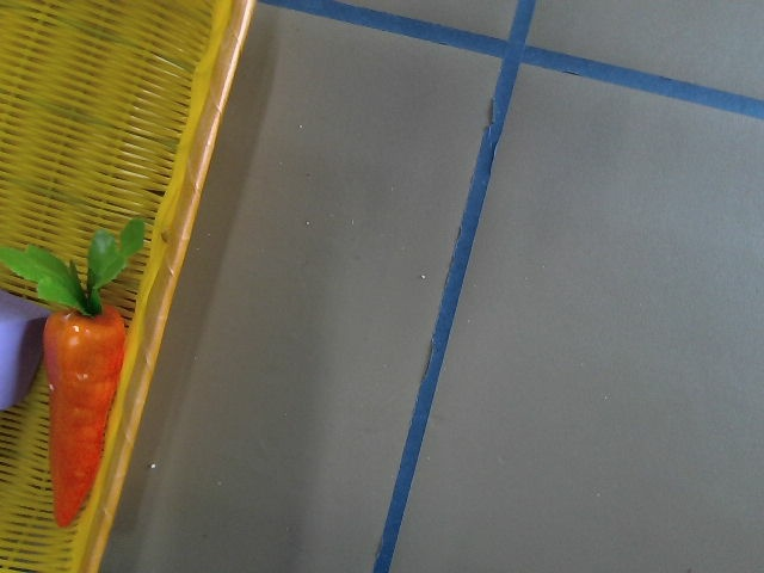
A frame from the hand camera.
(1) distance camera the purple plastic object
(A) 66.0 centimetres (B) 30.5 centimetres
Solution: (B)
